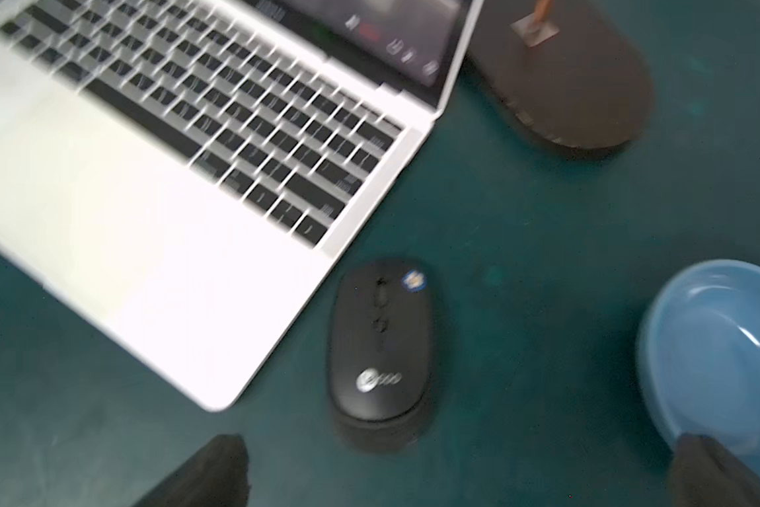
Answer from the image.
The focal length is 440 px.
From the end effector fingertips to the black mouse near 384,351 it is 15.0 cm.
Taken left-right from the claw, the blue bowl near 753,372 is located 19.0 cm to the right.
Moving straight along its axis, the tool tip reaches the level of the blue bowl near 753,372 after 14.8 cm.
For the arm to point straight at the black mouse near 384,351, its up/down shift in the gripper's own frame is 8.2 cm down.
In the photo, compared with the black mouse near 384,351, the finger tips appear lower.
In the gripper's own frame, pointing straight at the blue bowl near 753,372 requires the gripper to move down.
